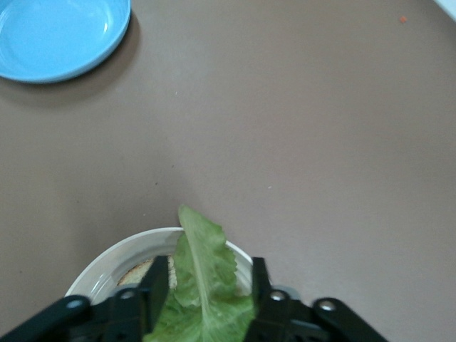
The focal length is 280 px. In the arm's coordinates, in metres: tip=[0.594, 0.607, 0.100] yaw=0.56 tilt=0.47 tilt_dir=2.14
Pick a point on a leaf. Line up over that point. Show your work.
Leaf: at (203, 264)
Spot straight below the gripper: (217, 272)
Offset right in the picture ~ -0.011 m
Offset up in the picture ~ 0.007 m
Picture right, in the arm's axes = (cos(yaw), sin(yaw)) = (cos(0.56), sin(0.56)) = (0.847, 0.531)
Picture up, in the arm's axes = (-sin(yaw), cos(yaw)) = (-0.531, 0.847)
Move = offset right * picture right + offset up * picture up = -0.011 * (0.847, 0.531) + 0.007 * (-0.531, 0.847) = (-0.013, 0.000) m
Target = tip + move = (0.594, 0.607) + (-0.013, 0.000) = (0.581, 0.607) m
Length of the move = sqrt((-0.013)**2 + 0.000**2) = 0.013 m
Lined up before moving (within 0.02 m)? 0.013 < 0.02, so yes
